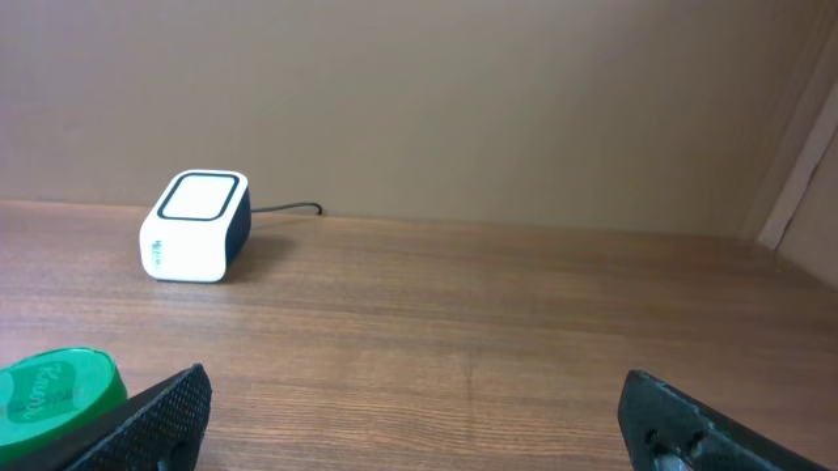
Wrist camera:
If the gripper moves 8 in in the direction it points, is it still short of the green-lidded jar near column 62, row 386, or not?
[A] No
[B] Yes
A
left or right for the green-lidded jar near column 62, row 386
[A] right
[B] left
B
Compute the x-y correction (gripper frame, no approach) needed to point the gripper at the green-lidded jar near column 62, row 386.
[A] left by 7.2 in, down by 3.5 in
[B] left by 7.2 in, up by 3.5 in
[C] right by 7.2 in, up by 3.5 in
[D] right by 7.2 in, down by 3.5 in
A
